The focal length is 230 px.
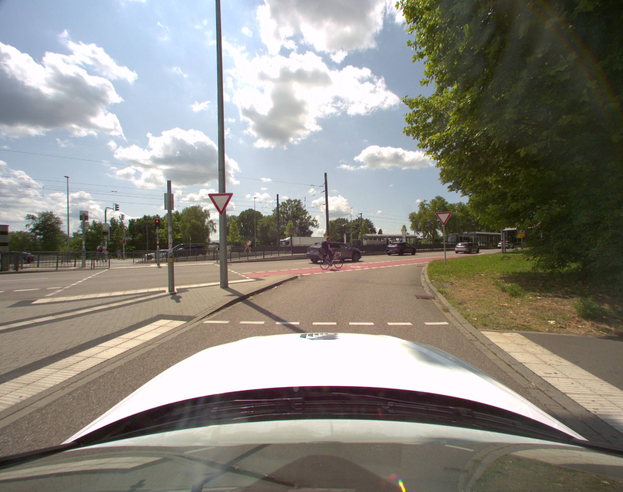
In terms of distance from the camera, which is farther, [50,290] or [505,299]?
[50,290]

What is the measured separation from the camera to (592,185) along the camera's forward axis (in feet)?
19.2

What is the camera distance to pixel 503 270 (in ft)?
31.0

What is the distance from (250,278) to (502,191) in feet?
33.1

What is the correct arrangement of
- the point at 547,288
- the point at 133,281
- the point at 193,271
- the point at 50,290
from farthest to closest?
the point at 193,271 > the point at 133,281 > the point at 50,290 > the point at 547,288

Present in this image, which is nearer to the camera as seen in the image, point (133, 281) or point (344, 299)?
point (344, 299)

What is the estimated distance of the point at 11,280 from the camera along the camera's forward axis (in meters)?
10.0

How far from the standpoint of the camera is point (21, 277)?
428 inches

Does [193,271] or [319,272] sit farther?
[193,271]

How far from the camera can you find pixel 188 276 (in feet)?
36.2

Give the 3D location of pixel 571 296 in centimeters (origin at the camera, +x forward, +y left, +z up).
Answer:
(503, -552, -111)

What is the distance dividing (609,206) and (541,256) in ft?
5.40

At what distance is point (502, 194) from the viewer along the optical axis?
25.6 ft

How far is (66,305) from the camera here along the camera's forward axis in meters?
5.94

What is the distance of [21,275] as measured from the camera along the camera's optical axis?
11.6 meters

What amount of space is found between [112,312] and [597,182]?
1195 centimetres

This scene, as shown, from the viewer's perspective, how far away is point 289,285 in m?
8.60

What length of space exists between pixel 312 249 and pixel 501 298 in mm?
11722

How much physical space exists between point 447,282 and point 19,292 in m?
14.3

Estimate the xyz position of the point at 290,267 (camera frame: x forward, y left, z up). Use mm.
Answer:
(14973, 1653, -1435)

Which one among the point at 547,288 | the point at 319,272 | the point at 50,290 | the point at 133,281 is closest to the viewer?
the point at 547,288

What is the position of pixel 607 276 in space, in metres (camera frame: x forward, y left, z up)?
(5.42, -6.76, -0.72)

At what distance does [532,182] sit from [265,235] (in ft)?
244
